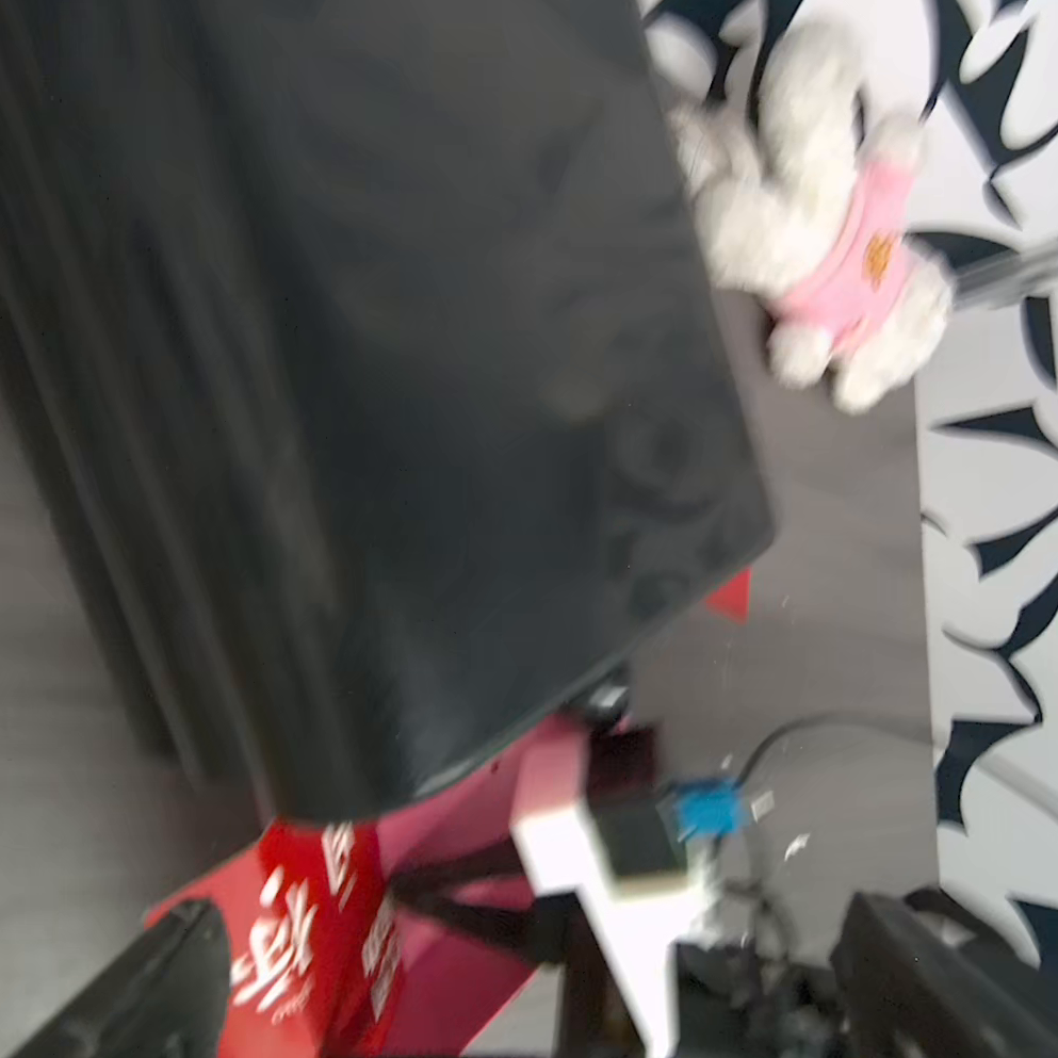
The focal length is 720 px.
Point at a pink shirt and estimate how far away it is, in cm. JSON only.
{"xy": [846, 296], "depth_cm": 58.3}
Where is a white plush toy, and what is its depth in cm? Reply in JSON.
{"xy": [796, 198], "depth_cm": 54.7}
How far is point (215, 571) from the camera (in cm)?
14.7
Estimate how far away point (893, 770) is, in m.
0.679
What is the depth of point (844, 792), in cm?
61.6
